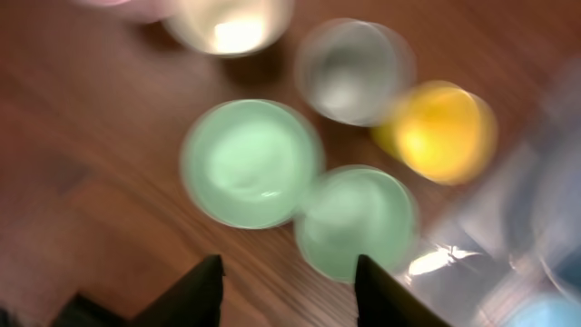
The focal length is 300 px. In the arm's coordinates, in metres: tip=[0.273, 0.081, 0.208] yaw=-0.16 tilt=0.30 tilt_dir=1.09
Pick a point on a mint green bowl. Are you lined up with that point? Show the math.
Mint green bowl: at (251, 150)
Where the gripper would land: (270, 160)
Offset right in the image ≈ -0.020 m
Offset up in the image ≈ 0.011 m
Image right, in the arm's axes = (cos(yaw), sin(yaw)) = (cos(-0.16), sin(-0.16)) = (0.987, -0.159)
Image up, in the arm's axes = (-sin(yaw), cos(yaw)) = (0.159, 0.987)
Move = offset right × image right + offset up × image up = -0.020 × (0.987, -0.159) + 0.011 × (0.159, 0.987) = (-0.018, 0.014) m
New position = tip + move = (0.273, 0.081) + (-0.018, 0.014) = (0.255, 0.095) m
Length of the move = √((-0.018)² + 0.014²) = 0.023 m
Lined up (within 0.02 m)? 0.023 ≥ 0.02, so no
